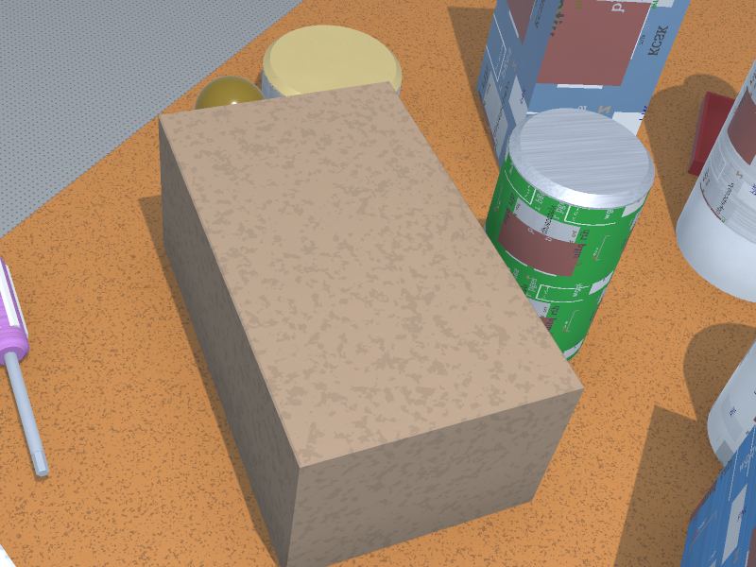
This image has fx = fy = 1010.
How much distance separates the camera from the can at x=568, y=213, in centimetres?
Looking through the camera, the can at x=568, y=213 is about 43.1 cm away.
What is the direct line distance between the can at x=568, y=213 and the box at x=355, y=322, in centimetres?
A straight line from the can at x=568, y=213 to the box at x=355, y=322 would be 10.4 cm long.
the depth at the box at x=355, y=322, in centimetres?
The box at x=355, y=322 appears at a camera distance of 40.6 cm.
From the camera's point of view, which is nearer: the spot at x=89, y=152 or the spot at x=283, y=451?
In this photo, of the spot at x=89, y=152 and the spot at x=283, y=451, the one closer to the camera is the spot at x=283, y=451.
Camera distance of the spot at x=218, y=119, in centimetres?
The distance from the camera to the spot at x=218, y=119 is 48.0 cm.
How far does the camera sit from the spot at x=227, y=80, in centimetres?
From where the picture was taken, the spot at x=227, y=80 is about 57.6 cm away.
